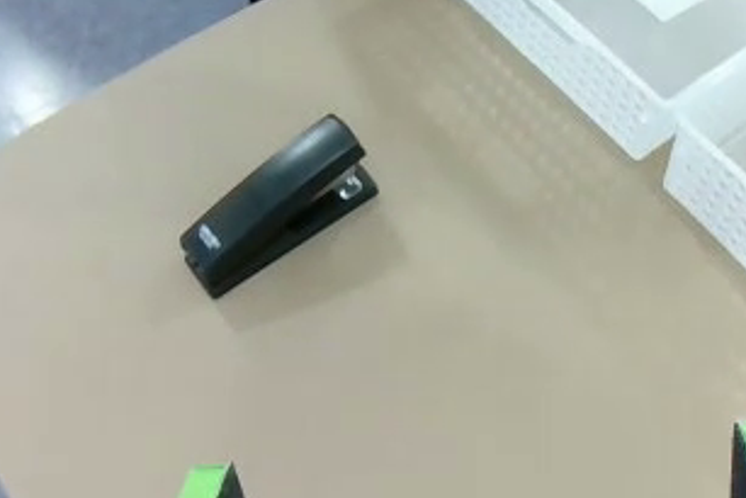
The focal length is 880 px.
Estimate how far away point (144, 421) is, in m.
0.455
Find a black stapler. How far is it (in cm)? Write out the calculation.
Pixel: (312, 183)
Edge pixels: (188, 260), (362, 149)
Size in pixels = √((362 - 188)² + (260 - 149)²) = 206 px
Physical size ≈ 11.4 cm
Depth = focal length × physical size / size in pixels = 880 × 11.4 / 206 = 48.7 cm
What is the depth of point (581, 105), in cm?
57.1
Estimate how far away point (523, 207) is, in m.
0.536
